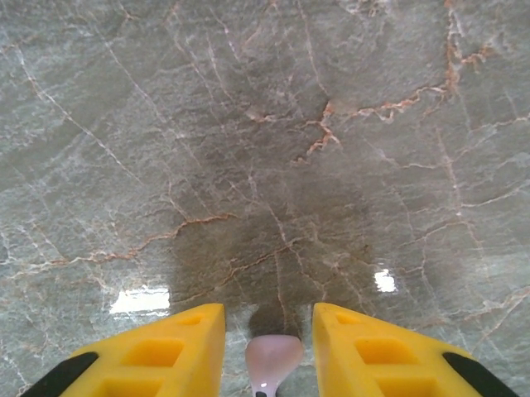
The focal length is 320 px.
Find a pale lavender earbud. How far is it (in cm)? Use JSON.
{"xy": [273, 357], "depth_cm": 9.0}
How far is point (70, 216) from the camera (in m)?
0.09
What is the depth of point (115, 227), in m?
0.09
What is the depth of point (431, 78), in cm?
7.5
